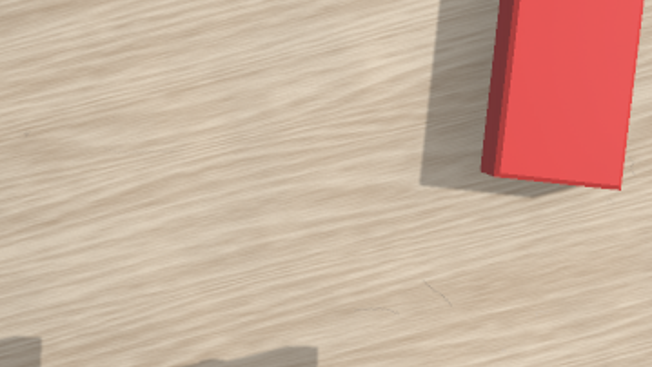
[request] Is it the case that the block at <567, 46> lies farther from the camera than pixel <64, 364>?
[reply] No
[request] How far is the block at <567, 46> to pixel <465, 240>? Answer in millimeters. Reply in plain English.
[reply] Roughly 70 millimetres in a straight line.
[request] How much distance separates the camera from pixel <215, 22>? Answer in millimeters. Reply in plain English.
[reply] Around 204 millimetres.
[request] From where this photo was taken, how far away is pixel <8, 306>? Answer in millimeters. Reply in plain English.
[reply] Estimated at 217 millimetres.
[request] Where along the depth axis is pixel <542, 226>, counting from the camera? Answer in millimeters. Reply in plain English.
[reply] Pixel <542, 226> sits about 205 millimetres away.
[request] Compute the depth of pixel <465, 240> in camera coordinates. Answer in millimeters. Reply in plain English.
[reply] The camera is 207 millimetres from pixel <465, 240>.
[request] How far back from the lens is pixel <609, 331>? Answer in millimeters. Reply in plain English.
[reply] About 207 millimetres from the camera.
